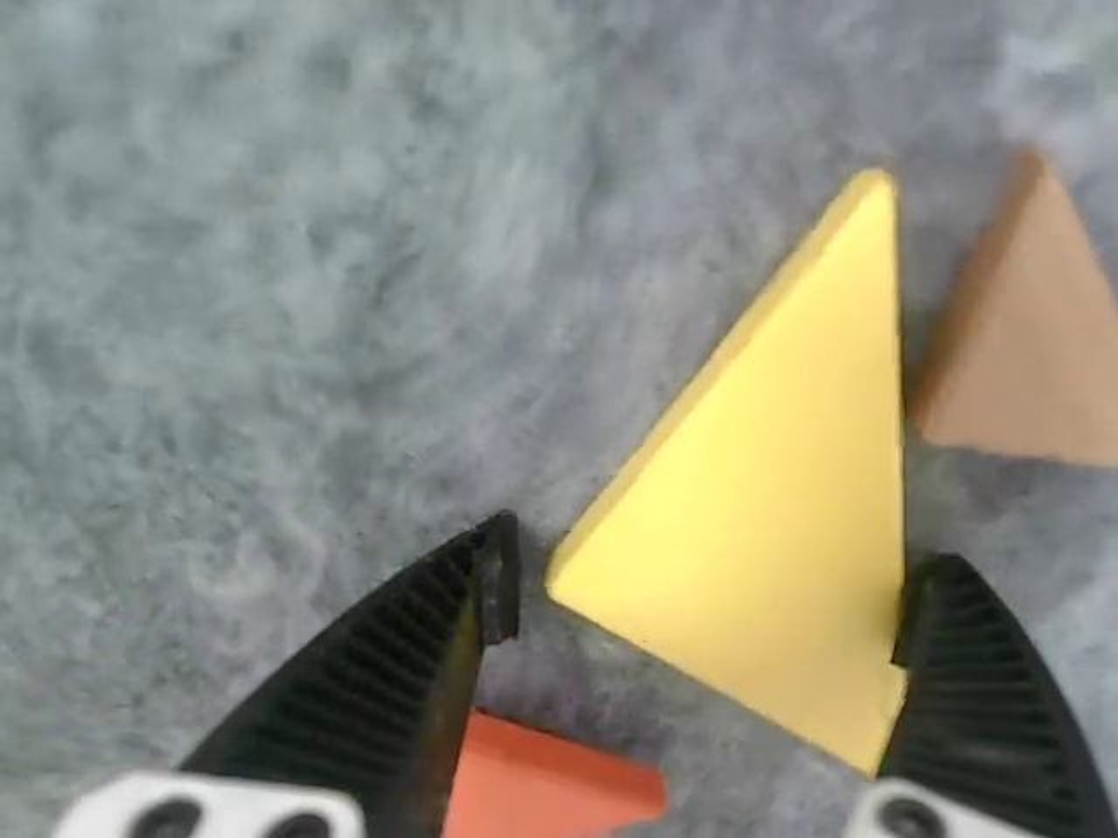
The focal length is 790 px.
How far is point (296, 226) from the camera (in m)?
0.097
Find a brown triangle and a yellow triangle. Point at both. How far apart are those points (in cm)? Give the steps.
Brown triangle: pixel (1024, 350), depth ≈ 9.2 cm
Yellow triangle: pixel (767, 505), depth ≈ 10.4 cm
Difference across the image ≈ 3.3 cm
Depth difference = 10.4 - 9.2 = 1.2 cm
Total distance = √(difference across the image² + depth difference²) = √(3.3² + 1.2²) = 3.5 cm
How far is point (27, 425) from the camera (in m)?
0.109
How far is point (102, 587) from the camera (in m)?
0.121
